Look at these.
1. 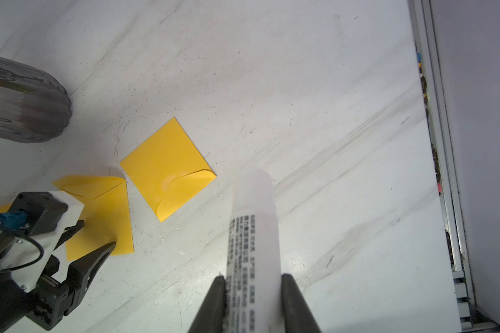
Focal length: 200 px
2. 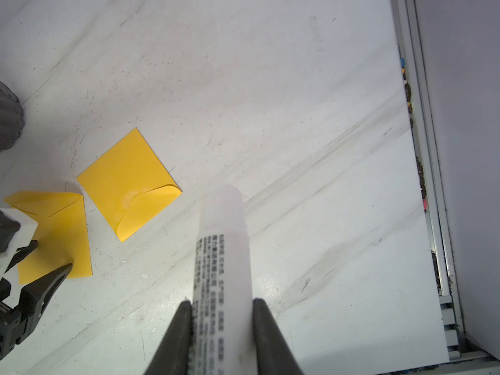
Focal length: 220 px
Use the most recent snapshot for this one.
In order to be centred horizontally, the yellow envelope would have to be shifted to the right.
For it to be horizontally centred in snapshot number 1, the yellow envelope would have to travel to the right.
